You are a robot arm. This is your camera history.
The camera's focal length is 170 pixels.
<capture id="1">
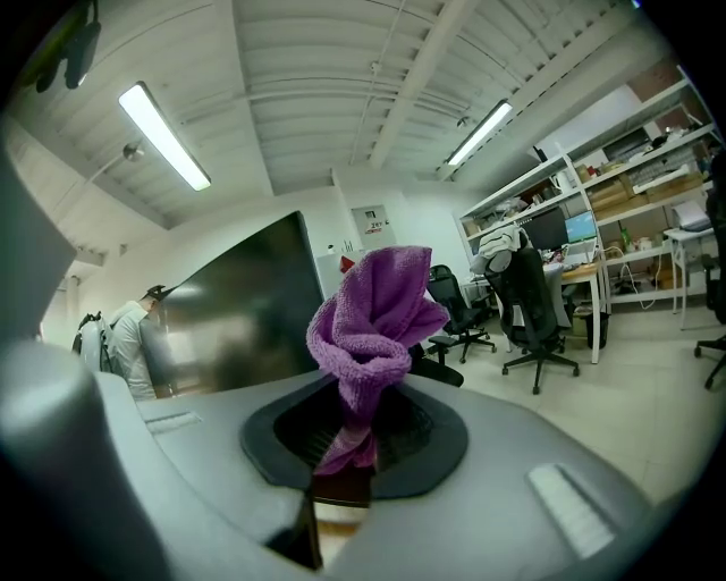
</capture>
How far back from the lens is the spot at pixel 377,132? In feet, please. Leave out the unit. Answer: 5.2
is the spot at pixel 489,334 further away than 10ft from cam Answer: no
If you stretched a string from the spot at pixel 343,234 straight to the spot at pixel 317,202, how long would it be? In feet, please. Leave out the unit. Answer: 1.8
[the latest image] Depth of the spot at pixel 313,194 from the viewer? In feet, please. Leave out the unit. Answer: 6.8
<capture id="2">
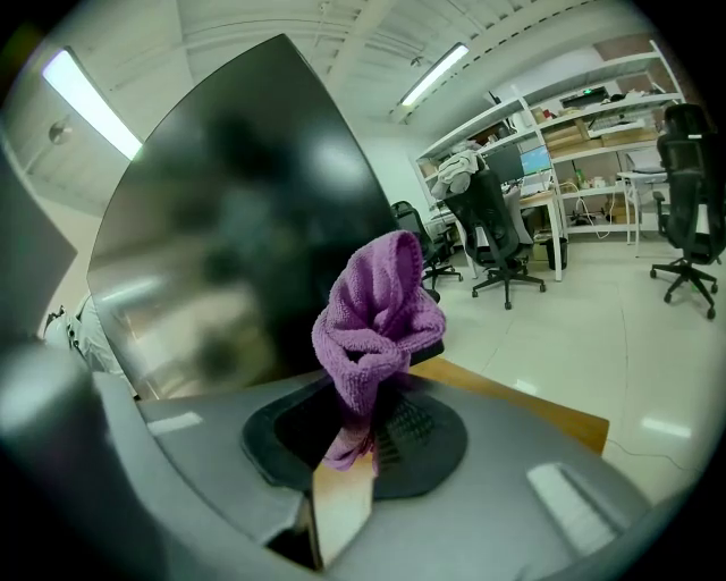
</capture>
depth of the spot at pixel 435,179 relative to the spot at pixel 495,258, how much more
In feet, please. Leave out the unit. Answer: 4.5
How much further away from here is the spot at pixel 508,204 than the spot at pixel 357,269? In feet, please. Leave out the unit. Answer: 2.6
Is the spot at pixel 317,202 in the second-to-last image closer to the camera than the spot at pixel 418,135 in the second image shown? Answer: yes
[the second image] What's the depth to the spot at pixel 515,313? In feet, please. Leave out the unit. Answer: 3.2
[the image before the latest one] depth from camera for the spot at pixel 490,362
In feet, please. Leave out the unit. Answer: 4.3
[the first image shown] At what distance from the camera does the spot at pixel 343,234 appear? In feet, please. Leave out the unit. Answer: 6.9
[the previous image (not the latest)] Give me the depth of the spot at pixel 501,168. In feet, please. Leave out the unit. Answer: 6.7
